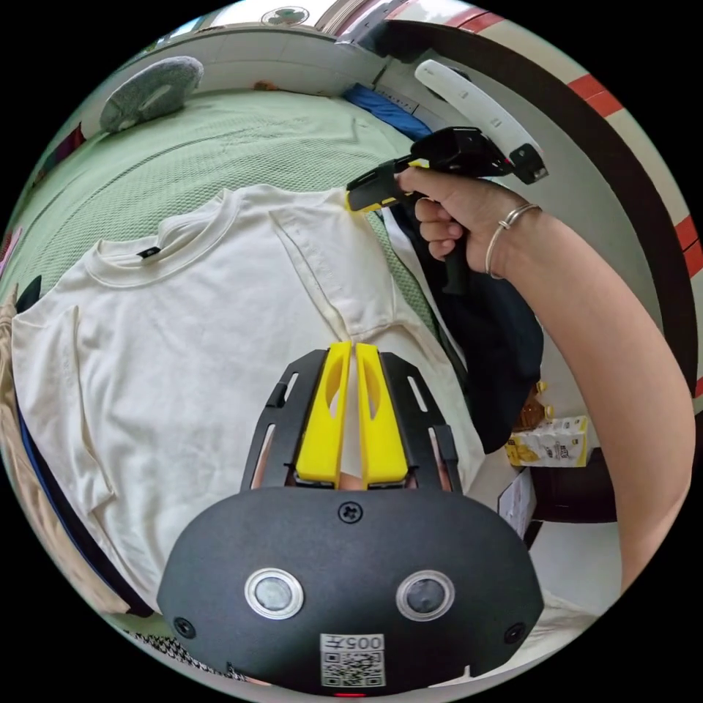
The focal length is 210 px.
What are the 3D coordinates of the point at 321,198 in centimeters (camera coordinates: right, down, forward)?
(-5.7, -28.0, 29.9)

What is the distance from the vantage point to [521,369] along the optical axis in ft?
0.957

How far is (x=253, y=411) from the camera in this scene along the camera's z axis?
18.7 centimetres

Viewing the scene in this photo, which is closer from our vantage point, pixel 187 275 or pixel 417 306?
pixel 187 275

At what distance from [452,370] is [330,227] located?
0.299m

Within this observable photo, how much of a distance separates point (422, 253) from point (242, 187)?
31.4 centimetres

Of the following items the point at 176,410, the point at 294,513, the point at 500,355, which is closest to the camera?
the point at 294,513

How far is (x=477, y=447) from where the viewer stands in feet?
0.963

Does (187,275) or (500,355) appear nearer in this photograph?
(187,275)

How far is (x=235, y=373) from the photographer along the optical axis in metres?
0.187

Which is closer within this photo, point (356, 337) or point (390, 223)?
point (356, 337)

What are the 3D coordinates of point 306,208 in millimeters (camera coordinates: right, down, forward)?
(-77, -240, 279)

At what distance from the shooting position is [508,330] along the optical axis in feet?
0.872

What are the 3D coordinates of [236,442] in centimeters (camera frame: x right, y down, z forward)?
(-11.5, 8.5, 17.2)

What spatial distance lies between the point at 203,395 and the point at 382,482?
0.627 ft

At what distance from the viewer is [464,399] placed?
1.015ft

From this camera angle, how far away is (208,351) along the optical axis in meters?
0.180

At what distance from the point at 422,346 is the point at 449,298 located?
0.275ft

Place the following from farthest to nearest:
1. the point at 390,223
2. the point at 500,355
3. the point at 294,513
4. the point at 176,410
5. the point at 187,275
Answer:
the point at 390,223
the point at 500,355
the point at 187,275
the point at 176,410
the point at 294,513

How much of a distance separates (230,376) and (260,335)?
53mm

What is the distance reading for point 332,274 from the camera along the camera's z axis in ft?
0.864

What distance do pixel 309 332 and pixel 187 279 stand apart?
0.533 ft

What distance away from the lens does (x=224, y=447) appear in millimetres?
166
